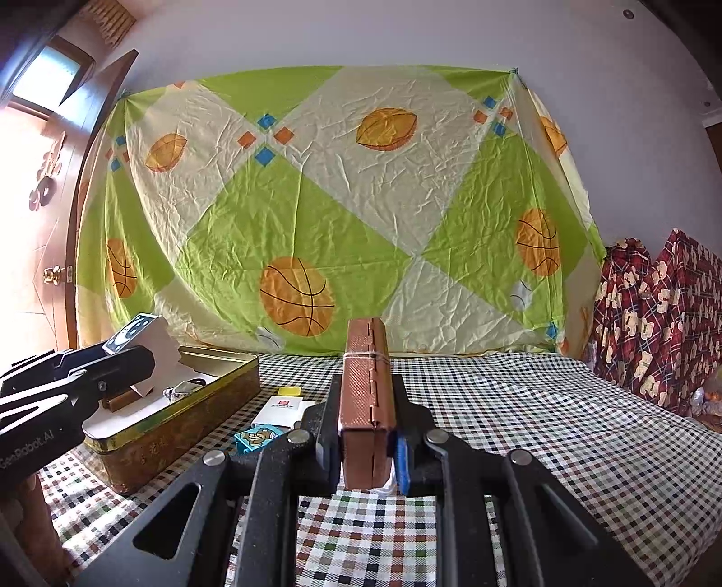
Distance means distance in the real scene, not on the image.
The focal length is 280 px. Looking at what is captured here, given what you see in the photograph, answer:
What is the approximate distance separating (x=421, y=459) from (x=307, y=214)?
52.3cm

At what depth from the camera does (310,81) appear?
1.609 feet

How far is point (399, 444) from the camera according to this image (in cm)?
7.7

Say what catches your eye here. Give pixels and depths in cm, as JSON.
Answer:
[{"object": "copper case", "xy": [364, 398], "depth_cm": 9.0}, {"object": "checked cloth", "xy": [519, 407], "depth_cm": 31.3}]

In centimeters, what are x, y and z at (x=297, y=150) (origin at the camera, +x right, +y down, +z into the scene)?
(-14.3, -34.1, 50.8)

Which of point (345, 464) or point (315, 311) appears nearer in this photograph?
point (345, 464)

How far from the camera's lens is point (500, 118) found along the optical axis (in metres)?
0.509

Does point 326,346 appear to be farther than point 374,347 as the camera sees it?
Yes

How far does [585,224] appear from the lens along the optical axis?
542 millimetres

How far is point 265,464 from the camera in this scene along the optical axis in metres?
0.064

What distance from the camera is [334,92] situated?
49.7 centimetres

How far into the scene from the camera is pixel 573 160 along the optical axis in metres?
0.480

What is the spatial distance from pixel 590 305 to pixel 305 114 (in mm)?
862

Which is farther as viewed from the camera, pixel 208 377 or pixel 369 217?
pixel 369 217

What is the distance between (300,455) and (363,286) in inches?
18.68

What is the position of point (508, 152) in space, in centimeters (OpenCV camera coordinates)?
(34.4, -37.7, 51.8)

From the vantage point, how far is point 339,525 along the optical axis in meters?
0.142

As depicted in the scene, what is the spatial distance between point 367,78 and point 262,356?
2.286ft
